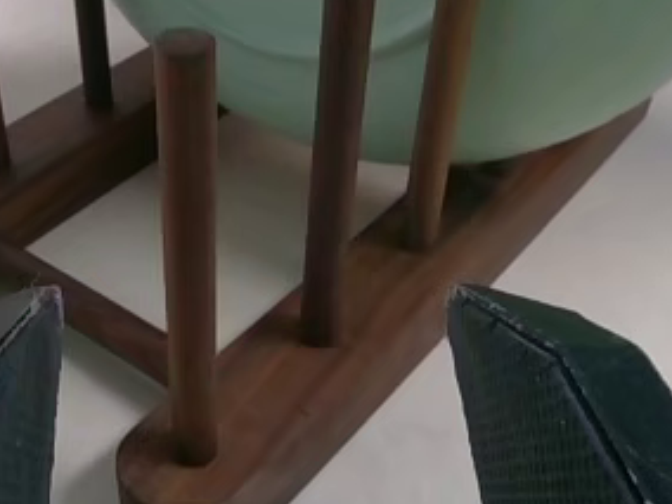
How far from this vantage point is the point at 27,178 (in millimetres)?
215

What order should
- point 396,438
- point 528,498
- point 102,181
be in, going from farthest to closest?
point 102,181 → point 396,438 → point 528,498

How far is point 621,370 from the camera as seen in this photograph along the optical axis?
0.083m

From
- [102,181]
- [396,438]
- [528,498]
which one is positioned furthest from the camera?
[102,181]

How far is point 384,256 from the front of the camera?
0.199 meters

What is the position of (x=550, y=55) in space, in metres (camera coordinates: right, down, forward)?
(0.039, -0.036, 0.181)

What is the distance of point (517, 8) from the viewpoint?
17.5 centimetres

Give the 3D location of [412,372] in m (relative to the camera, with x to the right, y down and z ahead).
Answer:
(0.015, 0.025, 0.201)

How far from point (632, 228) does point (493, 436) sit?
15.7 cm

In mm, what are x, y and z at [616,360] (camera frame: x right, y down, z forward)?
(23, 9, 84)

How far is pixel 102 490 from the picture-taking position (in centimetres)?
16.8

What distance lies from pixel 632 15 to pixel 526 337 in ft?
0.335

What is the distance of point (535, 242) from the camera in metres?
0.238

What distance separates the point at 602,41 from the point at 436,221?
4.7 centimetres

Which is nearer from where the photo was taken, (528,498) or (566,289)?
(528,498)

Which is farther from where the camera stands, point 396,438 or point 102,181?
point 102,181

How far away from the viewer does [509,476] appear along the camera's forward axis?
9.4 cm

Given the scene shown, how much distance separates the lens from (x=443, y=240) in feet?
0.675

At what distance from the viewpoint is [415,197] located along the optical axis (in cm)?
19.6

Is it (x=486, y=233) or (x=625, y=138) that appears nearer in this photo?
(x=486, y=233)

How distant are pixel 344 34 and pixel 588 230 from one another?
117 mm

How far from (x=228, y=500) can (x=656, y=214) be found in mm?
146

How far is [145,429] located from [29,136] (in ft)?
0.335
